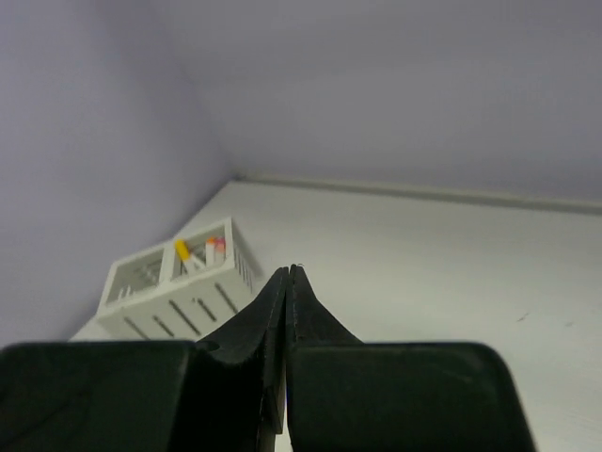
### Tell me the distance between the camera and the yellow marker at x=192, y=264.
roughly 48.3 centimeters

